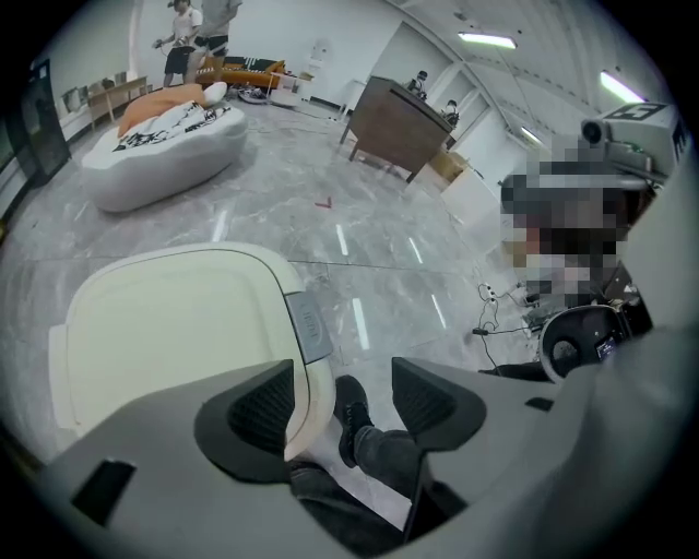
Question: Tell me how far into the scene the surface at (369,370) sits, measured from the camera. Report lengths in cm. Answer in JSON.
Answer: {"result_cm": 53.5}

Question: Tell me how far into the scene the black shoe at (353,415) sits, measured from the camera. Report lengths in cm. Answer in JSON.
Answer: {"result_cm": 38.0}

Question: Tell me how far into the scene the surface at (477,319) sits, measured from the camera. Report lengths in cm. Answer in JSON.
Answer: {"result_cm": 97.8}

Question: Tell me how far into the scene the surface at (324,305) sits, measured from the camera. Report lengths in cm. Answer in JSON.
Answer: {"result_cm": 58.3}

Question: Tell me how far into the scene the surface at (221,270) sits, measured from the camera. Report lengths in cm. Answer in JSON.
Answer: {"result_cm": 11.7}

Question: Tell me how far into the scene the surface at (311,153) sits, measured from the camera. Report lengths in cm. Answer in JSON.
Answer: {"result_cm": 107.3}

